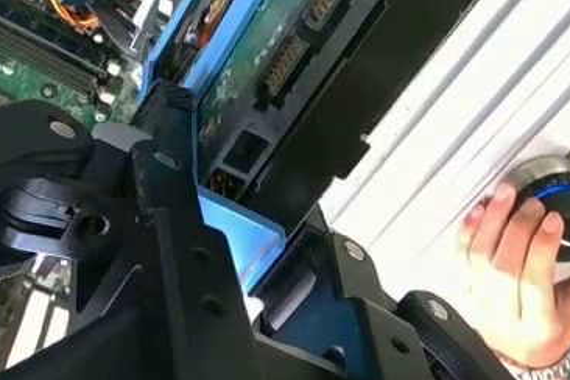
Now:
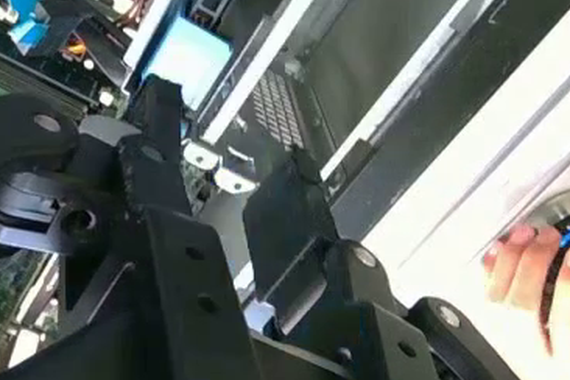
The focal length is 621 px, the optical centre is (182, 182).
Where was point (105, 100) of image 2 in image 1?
[113, 70]
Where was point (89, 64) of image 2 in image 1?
[98, 38]
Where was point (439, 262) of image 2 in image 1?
[419, 226]
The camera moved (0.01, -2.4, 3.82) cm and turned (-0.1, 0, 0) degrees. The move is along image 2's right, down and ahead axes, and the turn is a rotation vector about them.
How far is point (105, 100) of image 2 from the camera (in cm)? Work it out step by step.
In image 1: (113, 70)
Lens distortion: small
Without the rotation = (113, 70) rotated by (0.1, 0, 0) degrees = (113, 69)
Disparity in y = 69 - 100 = -31 px
Pixels from centre = 69 - 182 = -113 px
Depth = (focal length * move down - pixels from centre * move ahead) / disparity = (621 * (-2.4) - (-113) * 3.82) / (-31) = (-1490.4 - (-431.66)) / (-31) = -1058.74 / (-31) = 34.2 cm
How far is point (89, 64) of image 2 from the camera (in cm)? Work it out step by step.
In image 1: (98, 38)
Lens distortion: small
Without the rotation = (98, 38) rotated by (0.1, 0, 0) degrees = (98, 37)
Disparity in y = 37 - 64 = -27 px
Pixels from centre = 37 - 182 = -145 px
Depth = (focal length * move down - pixels from centre * move ahead) / disparity = (621 * (-2.4) - (-145) * 3.82) / (-27) = (-1490.4 - (-553.9)) / (-27) = -936.5 / (-27) = 34.7 cm
